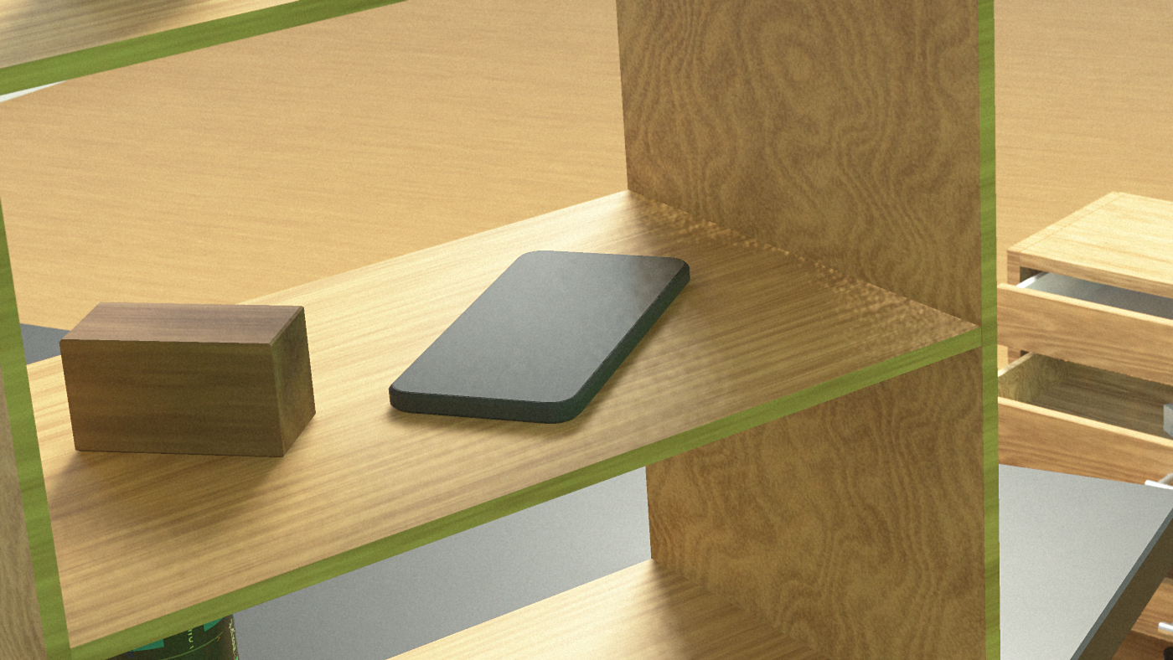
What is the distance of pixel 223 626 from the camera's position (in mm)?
1033

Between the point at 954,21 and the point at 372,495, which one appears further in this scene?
the point at 954,21

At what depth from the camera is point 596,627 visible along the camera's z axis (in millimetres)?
1196

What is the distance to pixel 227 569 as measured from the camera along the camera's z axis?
0.861 m

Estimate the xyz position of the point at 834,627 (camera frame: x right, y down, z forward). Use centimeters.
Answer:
(10.6, 12.8, 114.6)

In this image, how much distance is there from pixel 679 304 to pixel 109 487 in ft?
0.811

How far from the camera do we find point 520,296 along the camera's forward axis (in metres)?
1.050

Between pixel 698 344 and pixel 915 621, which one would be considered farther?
pixel 915 621

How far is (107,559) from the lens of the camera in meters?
0.875

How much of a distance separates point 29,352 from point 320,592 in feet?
1.282

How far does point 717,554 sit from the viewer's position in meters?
1.207

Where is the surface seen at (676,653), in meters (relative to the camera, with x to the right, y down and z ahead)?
(0.039, 0.142, 1.169)

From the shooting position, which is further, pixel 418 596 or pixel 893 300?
pixel 418 596

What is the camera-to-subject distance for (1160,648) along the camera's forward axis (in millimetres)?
2801

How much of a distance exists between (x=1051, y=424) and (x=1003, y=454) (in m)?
0.072

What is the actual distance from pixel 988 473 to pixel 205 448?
0.304m

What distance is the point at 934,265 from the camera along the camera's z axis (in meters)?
1.025
